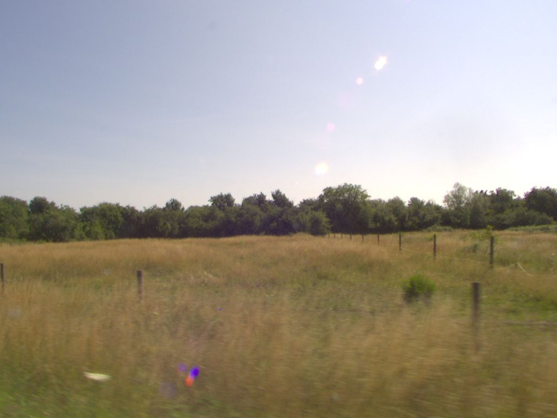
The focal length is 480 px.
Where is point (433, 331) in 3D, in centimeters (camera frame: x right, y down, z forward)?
(215, 164, 665)

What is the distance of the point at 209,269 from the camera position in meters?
24.9

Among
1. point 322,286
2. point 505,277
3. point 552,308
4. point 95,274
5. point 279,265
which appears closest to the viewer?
point 552,308

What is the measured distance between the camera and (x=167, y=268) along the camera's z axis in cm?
2566

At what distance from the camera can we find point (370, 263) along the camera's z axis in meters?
25.7

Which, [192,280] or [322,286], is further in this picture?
[192,280]

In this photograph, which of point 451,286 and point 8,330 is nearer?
point 8,330

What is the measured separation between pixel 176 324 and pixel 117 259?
19.4 meters

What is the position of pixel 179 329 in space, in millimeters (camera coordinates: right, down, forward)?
(-1908, 2227, 8937)

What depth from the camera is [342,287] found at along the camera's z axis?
18.0m

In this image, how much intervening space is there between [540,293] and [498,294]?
137 cm

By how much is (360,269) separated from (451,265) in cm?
481

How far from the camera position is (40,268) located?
972 inches

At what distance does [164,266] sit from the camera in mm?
25842

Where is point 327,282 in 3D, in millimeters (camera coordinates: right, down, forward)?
(2198, 3206, 21506)

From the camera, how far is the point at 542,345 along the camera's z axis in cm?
955

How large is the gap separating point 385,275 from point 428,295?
8092mm

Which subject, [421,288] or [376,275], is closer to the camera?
[421,288]

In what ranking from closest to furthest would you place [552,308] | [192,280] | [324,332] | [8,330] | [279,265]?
1. [8,330]
2. [324,332]
3. [552,308]
4. [192,280]
5. [279,265]

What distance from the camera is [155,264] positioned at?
90.8 feet

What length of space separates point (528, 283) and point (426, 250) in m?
18.9

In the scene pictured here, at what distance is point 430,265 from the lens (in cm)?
2455

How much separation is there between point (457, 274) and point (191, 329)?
51.3ft
